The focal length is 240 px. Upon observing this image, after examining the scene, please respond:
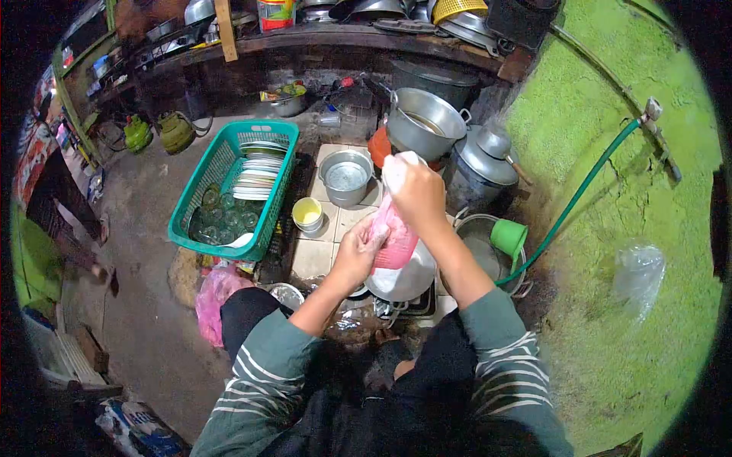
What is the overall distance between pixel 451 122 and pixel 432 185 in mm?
663

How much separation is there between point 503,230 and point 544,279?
0.261 meters

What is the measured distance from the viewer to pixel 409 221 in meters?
0.352

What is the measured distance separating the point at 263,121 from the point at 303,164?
0.987 ft

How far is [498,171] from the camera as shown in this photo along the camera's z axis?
815 millimetres

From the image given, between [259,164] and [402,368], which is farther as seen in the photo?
[259,164]

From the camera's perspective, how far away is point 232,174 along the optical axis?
0.992m

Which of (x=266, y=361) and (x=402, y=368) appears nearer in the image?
(x=266, y=361)

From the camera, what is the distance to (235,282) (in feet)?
2.498

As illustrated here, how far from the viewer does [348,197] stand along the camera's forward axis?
1.069m

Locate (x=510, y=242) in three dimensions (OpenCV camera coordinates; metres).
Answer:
(0.540, 0.076, 0.797)

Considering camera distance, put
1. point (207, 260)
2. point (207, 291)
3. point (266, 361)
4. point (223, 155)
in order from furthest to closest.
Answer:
point (223, 155), point (207, 260), point (207, 291), point (266, 361)

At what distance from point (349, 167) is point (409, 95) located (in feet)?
1.361

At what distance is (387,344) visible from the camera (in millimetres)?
725

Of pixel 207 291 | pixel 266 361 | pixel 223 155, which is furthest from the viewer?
pixel 223 155

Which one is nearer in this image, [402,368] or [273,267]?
[402,368]

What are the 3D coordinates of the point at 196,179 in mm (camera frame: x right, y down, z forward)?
(-719, -180, 761)

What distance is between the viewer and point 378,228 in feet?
1.210

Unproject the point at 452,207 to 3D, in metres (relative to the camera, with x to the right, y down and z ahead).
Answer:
(0.377, -0.073, 1.043)

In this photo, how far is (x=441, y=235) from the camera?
0.328m

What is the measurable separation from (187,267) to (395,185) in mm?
961

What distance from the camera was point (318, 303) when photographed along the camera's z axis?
31.8 cm

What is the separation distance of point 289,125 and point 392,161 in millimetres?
735
